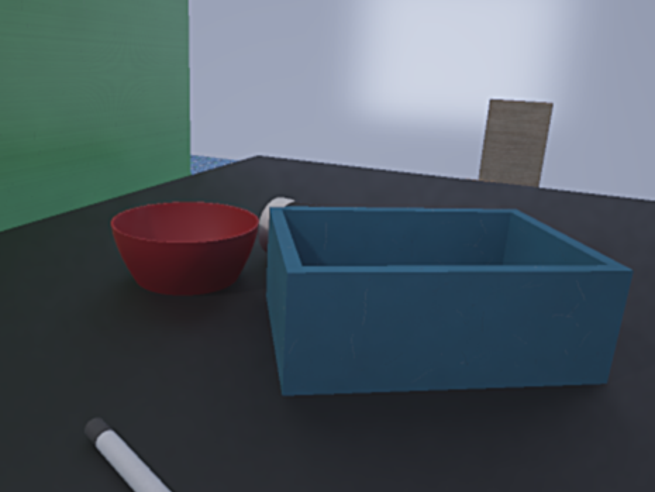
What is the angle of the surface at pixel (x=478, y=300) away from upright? 0 deg.
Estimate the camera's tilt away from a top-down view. 72 deg.
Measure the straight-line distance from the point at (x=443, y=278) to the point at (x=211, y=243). 15.6 cm.
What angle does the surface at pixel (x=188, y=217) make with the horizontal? 76 deg.
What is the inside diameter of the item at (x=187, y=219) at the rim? 10.0 cm.
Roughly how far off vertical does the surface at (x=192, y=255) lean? 12 deg.
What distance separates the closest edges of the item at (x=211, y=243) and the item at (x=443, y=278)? 1.7 cm.
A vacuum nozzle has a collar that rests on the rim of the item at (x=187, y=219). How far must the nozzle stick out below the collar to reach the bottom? 3.6 cm.
